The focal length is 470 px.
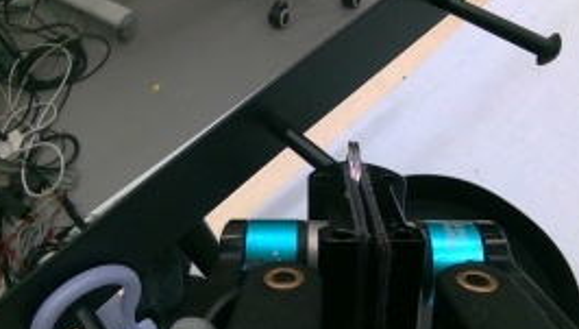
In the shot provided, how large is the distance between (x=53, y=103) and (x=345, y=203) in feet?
4.698

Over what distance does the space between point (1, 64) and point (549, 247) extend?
5.046ft

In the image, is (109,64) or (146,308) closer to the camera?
(146,308)

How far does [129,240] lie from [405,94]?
28.9cm

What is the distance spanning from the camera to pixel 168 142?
1241mm

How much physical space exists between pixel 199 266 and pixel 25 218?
3.807ft

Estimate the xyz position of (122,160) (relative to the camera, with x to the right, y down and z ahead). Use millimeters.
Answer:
(-426, -10, 1230)

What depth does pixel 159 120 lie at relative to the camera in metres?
1.282

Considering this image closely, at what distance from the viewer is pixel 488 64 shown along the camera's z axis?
0.369m

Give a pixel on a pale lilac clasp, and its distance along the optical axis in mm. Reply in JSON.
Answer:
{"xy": [79, 310], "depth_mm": 108}

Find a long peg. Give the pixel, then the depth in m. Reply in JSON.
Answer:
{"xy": [486, 20], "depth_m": 0.135}

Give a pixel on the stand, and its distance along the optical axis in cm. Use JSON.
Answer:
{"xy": [205, 175], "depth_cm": 12.1}

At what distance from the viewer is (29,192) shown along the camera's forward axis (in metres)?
1.182

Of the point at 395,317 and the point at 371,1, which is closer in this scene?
the point at 395,317

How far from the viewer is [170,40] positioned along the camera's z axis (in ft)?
4.748

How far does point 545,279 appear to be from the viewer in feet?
0.866

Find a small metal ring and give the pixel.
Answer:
[351, 160]

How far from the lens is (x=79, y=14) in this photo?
1557 mm

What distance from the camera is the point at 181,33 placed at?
1452 mm

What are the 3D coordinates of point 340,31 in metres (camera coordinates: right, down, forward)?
(0.014, -0.035, 0.127)

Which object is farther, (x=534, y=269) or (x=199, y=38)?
(x=199, y=38)
